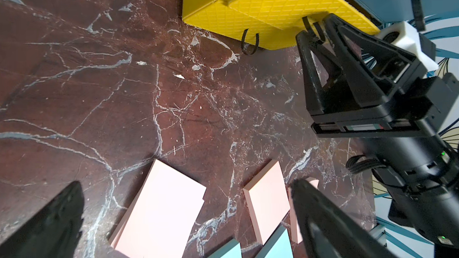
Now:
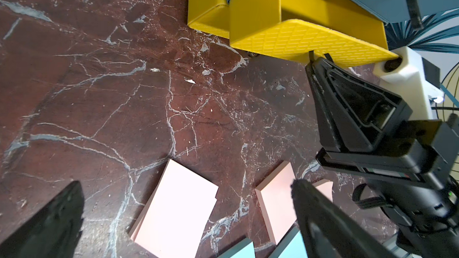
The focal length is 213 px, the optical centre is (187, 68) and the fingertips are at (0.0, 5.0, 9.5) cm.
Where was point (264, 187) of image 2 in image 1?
[252, 186]
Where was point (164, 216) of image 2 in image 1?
[149, 220]
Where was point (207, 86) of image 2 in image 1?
[196, 82]
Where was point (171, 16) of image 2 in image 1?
[160, 5]
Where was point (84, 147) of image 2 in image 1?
[60, 147]
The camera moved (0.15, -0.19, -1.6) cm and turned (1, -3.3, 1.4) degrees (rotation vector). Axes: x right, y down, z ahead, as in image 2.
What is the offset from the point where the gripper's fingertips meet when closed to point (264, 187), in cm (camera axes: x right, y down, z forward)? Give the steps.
Match in image 1: (252, 186)
Lens distortion: small
Without the rotation = (252, 186) rotated by (-1, 3.3, -1.4) degrees = (269, 192)
Shift in x = 269 - 264 = 5 px, too small to triangulate
Estimated depth: about 30.4 cm
Right of the camera: about 10.9 cm
Down from the camera: about 15.9 cm
From the fingertips = (right, down, depth) - fingertips = (10.9, 15.9, 30.4) - (0.0, 5.0, 9.5) = (10.9, 10.9, 20.9) cm
Would closing now pinch that exact spot? no
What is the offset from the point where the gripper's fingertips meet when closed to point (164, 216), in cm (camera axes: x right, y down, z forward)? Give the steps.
Match in image 1: (149, 220)
Lens distortion: small
Without the rotation = (149, 220) rotated by (-1, 3.3, -1.4) degrees = (165, 225)
Shift in y = 225 - 216 = 9 px, too small to triangulate
Estimated depth: about 22.4 cm
Right of the camera: about -2.4 cm
Down from the camera: about 14.6 cm
From the fingertips = (right, down, depth) - fingertips = (-2.4, 14.6, 22.4) - (0.0, 5.0, 9.5) = (-2.4, 9.6, 12.9) cm
Would closing now pinch that exact spot? no
